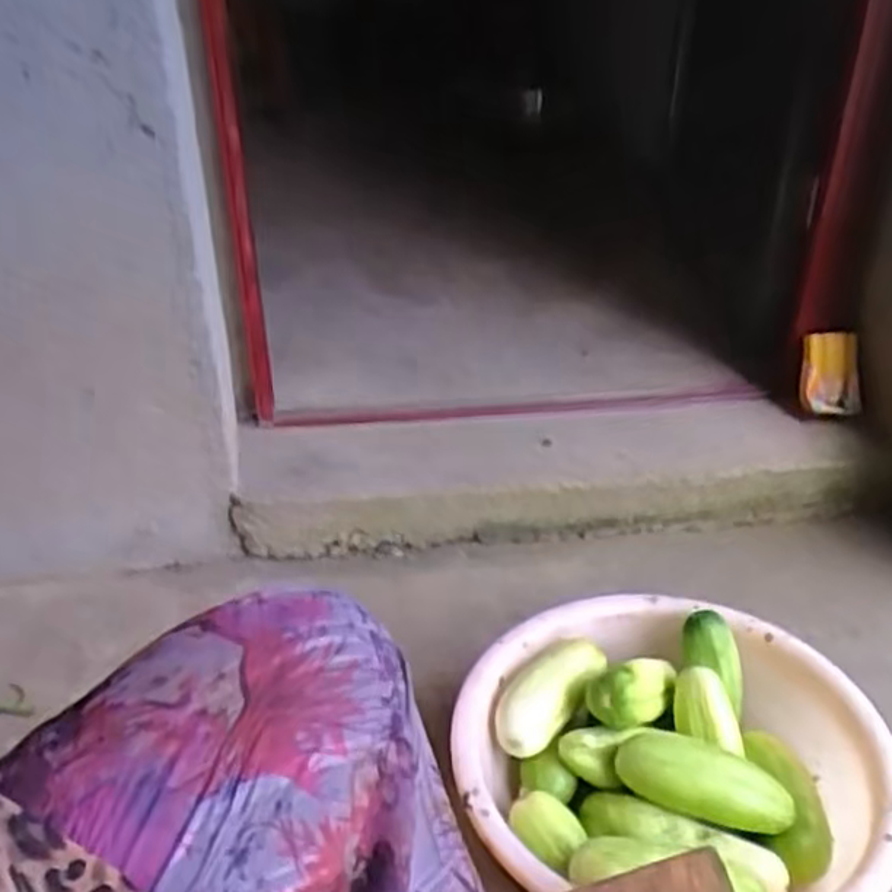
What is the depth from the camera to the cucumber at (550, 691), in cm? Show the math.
Edges: (589, 640), (503, 751)
Real span across the view ≈ 13.3 cm
Apparent span = √((589 − 503)² + (751 − 640)²) = 140 px
Focal length ≈ 910 px
Distance = focal length × real span / apparent span = 910 × 13.3 / 140 = 86.5 cm
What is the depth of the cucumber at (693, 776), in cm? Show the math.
Edges: (616, 752), (795, 812)
Real span across the view ≈ 16.4 cm
Apparent span = √((795 − 616)² + (812 − 752)²) = 189 px
Distance = focal length × real span / apparent span = 910 × 16.4 / 189 = 79.0 cm
